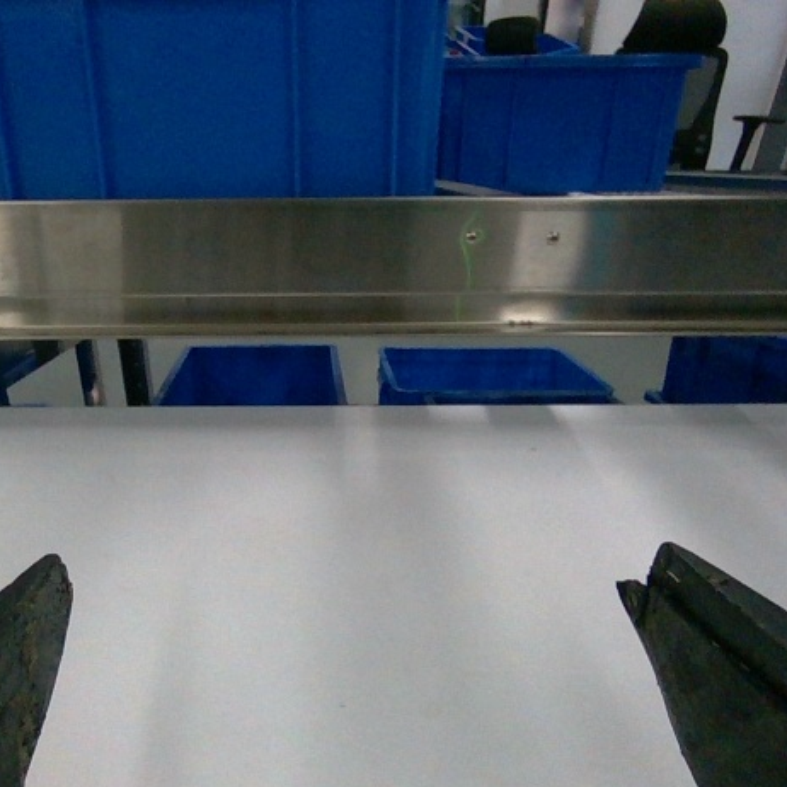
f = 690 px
In camera terms, does the TCP go up or down to point at the blue crate @ (97, 97)?
up

how far in front of the tool tip is the blue crate @ (97, 97), along the approach
Give it in m. Number only.
0.426

Need to know: does aligning with the blue crate @ (97, 97) require a leftward move of the jaws?
Yes

